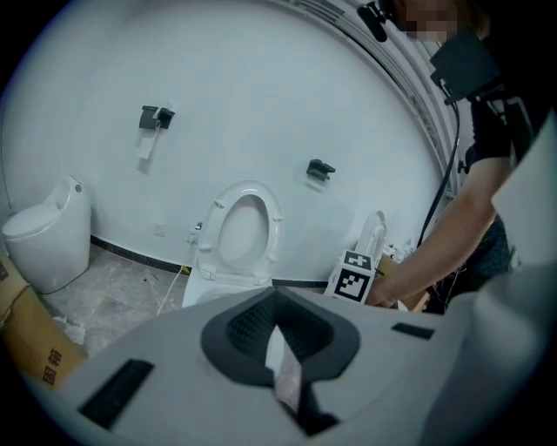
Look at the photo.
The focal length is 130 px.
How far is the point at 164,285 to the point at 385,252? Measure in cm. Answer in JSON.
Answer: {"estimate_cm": 191.9}
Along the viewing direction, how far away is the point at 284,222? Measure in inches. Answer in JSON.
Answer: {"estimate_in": 38.7}
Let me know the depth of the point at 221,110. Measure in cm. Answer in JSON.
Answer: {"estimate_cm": 62.5}
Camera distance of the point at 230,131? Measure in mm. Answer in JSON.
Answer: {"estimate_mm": 687}
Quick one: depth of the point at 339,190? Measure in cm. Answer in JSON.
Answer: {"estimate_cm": 103.9}
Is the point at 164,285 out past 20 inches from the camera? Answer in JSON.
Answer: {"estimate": true}
